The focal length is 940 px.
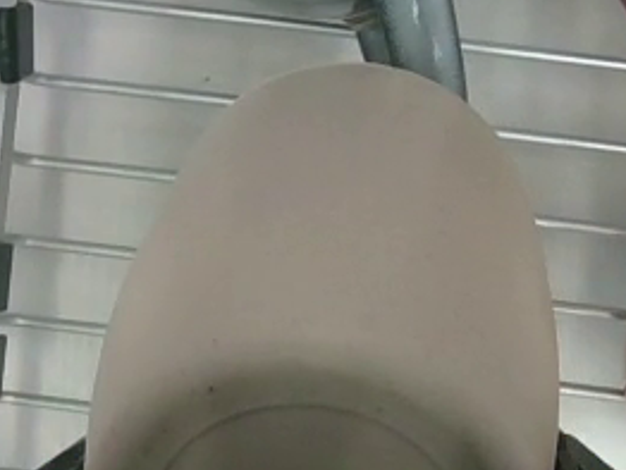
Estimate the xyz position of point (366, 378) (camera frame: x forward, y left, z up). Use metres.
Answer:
(0.103, -0.006, -0.016)

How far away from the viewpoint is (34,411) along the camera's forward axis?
316 millimetres

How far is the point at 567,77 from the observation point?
30.9 cm

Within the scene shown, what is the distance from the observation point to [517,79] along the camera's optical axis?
30.9 cm

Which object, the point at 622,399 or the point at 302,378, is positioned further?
the point at 622,399

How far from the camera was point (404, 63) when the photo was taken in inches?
8.18

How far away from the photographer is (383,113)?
14.4 cm

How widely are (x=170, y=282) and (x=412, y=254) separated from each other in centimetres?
3.0

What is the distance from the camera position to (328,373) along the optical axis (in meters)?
0.102

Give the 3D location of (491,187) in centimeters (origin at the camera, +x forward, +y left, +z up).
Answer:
(13.5, -2.6, 0.7)

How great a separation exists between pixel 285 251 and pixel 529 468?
0.039 meters

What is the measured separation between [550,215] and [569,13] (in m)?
0.065

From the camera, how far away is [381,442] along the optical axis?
0.341 feet

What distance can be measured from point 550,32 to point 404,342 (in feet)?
0.747

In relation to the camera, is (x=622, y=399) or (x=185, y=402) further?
(x=622, y=399)

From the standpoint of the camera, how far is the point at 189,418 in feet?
0.341

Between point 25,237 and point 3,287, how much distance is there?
0.182ft

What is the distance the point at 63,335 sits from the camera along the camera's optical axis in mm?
316

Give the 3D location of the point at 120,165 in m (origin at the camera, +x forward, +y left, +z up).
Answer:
(0.313, 0.063, 0.022)

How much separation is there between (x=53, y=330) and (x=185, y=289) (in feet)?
0.717
